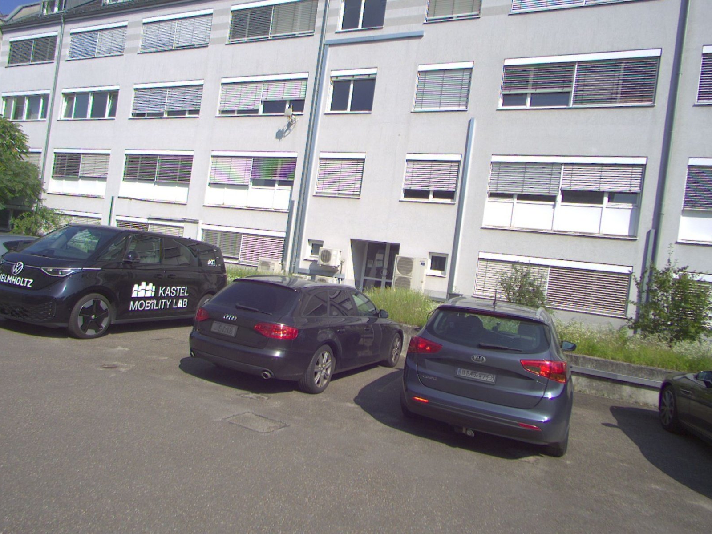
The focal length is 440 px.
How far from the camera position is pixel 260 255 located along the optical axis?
17.6 m

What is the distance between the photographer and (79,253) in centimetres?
714

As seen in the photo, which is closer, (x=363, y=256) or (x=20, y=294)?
(x=20, y=294)

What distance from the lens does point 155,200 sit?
1985 centimetres

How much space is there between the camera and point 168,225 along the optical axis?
19502 mm

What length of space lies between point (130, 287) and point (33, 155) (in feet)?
70.5

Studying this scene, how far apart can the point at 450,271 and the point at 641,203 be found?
5710mm

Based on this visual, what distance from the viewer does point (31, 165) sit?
22.4 metres

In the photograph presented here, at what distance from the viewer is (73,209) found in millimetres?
21747

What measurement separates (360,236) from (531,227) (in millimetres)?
5722

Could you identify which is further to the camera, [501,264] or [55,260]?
[501,264]

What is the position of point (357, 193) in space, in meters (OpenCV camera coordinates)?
(0.03, -2.58, 16.25)

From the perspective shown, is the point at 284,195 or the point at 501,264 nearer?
the point at 501,264

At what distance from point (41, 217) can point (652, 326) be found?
79.7 ft

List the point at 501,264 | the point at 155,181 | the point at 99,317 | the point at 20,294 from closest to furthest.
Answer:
1. the point at 20,294
2. the point at 99,317
3. the point at 501,264
4. the point at 155,181

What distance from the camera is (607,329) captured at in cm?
1081

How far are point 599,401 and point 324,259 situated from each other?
1022 centimetres

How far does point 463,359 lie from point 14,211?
2844cm

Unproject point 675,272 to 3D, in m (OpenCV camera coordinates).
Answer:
(7.32, 0.12, 10.40)

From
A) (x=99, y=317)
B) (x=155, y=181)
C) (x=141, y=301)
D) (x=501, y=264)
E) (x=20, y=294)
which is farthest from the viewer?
(x=155, y=181)

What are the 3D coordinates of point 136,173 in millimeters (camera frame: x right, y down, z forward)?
(-11009, -4519, 21721)

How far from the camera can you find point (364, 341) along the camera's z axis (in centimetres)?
697

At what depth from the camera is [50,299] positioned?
256 inches
